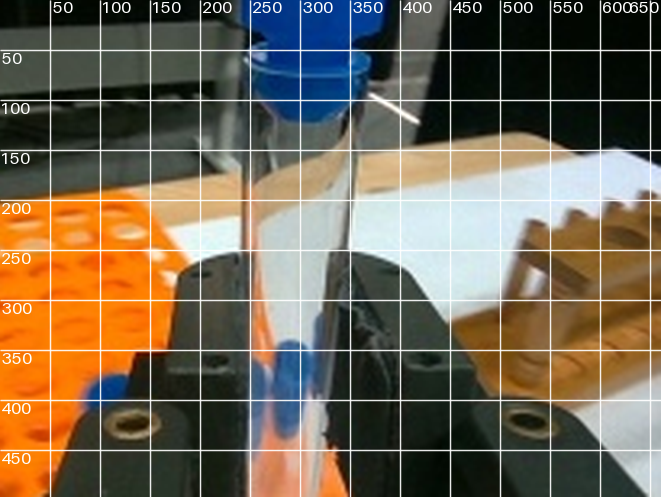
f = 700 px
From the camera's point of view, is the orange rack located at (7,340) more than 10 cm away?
Yes.
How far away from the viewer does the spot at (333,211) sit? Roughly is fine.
7 cm.
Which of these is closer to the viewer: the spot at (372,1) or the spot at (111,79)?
The spot at (372,1).
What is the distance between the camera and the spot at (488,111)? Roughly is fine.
157 cm.
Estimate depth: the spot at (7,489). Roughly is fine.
19 cm.
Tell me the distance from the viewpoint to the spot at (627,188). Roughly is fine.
62 cm.
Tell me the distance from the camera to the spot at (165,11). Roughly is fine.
211 cm.
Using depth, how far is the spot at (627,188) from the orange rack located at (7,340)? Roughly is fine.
53 cm.
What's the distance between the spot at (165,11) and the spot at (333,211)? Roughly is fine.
222 cm.
